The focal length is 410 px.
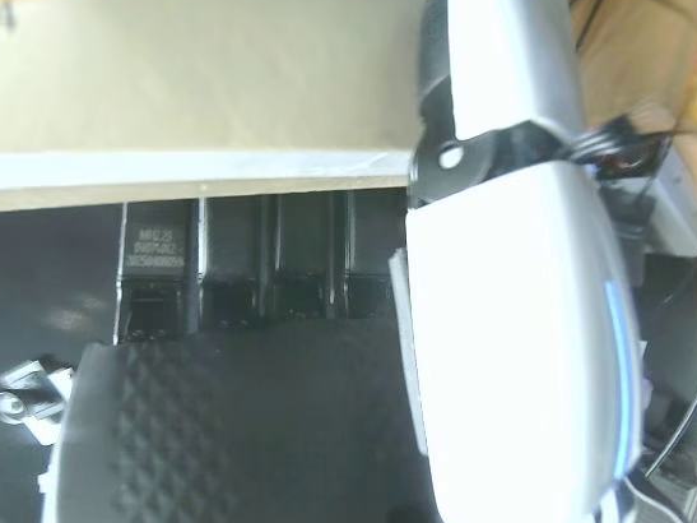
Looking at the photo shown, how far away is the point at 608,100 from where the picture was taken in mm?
400

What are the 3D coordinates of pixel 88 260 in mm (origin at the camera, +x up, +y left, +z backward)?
(1, 338, -534)

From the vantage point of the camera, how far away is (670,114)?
0.353m

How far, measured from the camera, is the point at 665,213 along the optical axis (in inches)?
15.06

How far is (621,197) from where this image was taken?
389mm

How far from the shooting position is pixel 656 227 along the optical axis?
407 millimetres

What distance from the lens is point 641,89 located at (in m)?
0.370

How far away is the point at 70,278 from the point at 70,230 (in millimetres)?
62

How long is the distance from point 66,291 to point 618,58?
2.311 feet

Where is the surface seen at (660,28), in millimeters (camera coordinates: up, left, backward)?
(238, -317, -383)

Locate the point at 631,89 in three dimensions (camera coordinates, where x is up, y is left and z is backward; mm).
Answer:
(170, -279, -379)

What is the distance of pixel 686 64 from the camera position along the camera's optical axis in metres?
0.364

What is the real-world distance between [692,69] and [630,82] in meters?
0.056

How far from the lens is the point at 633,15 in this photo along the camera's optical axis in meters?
0.415

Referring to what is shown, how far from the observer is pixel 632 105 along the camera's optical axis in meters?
0.371
